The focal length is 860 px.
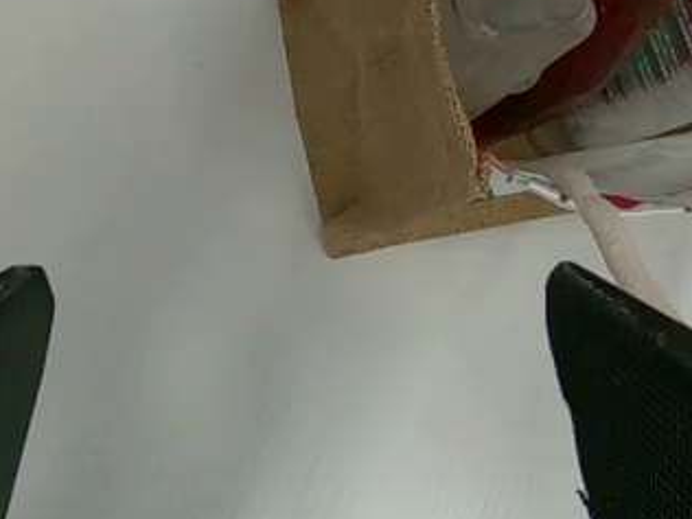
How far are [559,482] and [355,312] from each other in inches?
4.83

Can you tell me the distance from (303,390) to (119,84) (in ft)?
0.54

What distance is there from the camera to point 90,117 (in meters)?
0.38

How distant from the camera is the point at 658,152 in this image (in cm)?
33.5

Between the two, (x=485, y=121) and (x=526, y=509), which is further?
(x=526, y=509)

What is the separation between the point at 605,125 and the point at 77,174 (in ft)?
0.75

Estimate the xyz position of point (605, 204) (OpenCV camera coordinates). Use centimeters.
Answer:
(8.1, -1.8, 27.3)

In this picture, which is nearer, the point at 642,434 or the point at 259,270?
the point at 642,434

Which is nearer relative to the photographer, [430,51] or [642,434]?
[642,434]

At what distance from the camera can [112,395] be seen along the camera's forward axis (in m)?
0.37

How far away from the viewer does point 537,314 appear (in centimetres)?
42.0

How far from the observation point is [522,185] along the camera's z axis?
0.28m

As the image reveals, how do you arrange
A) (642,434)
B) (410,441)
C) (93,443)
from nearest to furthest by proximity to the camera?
(642,434), (93,443), (410,441)

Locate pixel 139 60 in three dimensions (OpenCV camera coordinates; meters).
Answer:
(-0.097, -0.093, 0.389)

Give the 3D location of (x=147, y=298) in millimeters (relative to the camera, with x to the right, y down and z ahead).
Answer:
(-88, 17, 376)

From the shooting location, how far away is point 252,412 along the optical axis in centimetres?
38.1

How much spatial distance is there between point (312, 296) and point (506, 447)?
0.11 meters

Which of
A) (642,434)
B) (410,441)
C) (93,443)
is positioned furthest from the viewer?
(410,441)

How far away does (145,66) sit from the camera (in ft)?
1.28

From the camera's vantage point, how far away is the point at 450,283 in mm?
412

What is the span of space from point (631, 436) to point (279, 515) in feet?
0.93

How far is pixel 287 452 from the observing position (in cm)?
38.3

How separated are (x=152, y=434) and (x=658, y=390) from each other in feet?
0.97
